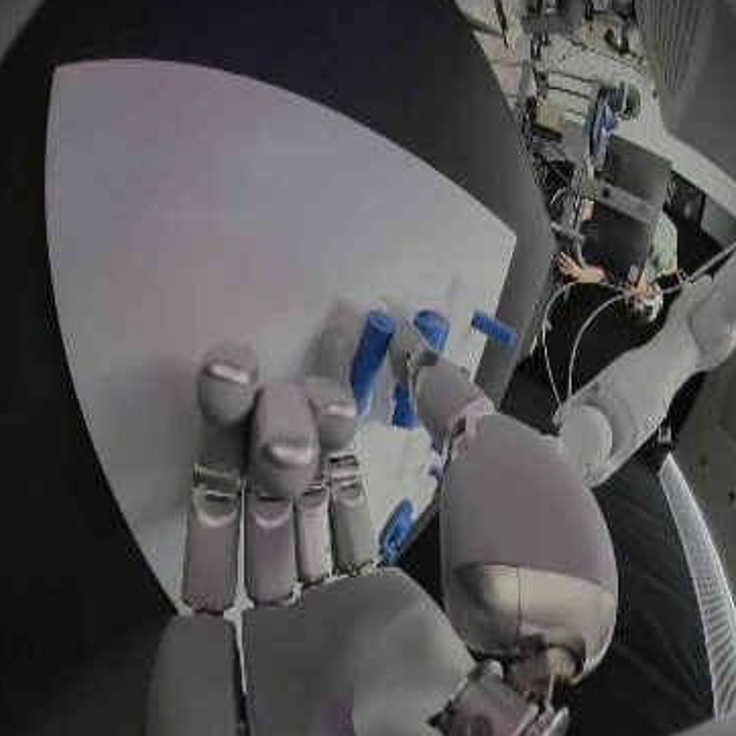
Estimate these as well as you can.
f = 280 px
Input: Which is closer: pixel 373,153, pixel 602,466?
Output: Pixel 373,153
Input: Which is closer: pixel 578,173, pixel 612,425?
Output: Pixel 612,425
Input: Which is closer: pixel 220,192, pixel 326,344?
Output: Pixel 220,192
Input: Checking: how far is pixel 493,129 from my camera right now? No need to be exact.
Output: 19 cm
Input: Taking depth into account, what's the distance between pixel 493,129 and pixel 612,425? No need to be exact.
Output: 36 cm
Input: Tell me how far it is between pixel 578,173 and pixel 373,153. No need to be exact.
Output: 136 cm
